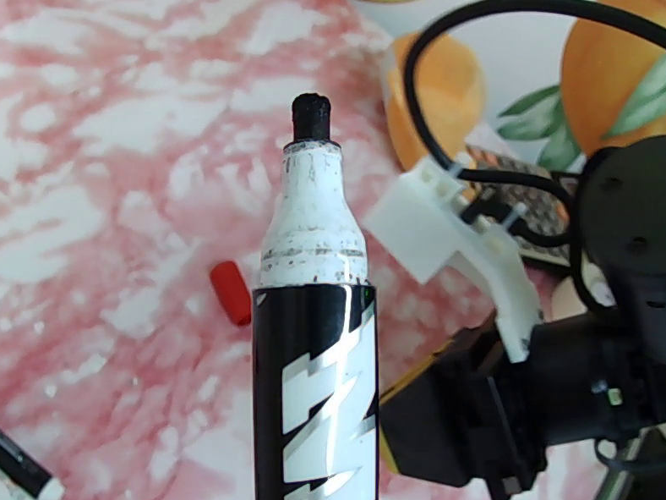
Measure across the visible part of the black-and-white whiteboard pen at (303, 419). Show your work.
Actual size ≈ 1.4 cm
Endpoints: (254, 420), (376, 418)
Size in the image = √((376 - 254)² + (420 - 418)²) = 122 px
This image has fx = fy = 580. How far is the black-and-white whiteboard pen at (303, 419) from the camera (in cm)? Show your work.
Distance = focal length × actual size / size in the image = 580 × 1.4 / 122 = 6.7 cm
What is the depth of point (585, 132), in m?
0.604
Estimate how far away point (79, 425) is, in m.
0.261
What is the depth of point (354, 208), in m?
0.437
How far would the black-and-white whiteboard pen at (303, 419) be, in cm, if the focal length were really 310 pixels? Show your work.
Distance = focal length × actual size / size in the image = 310 × 1.4 / 122 = 3.6 cm
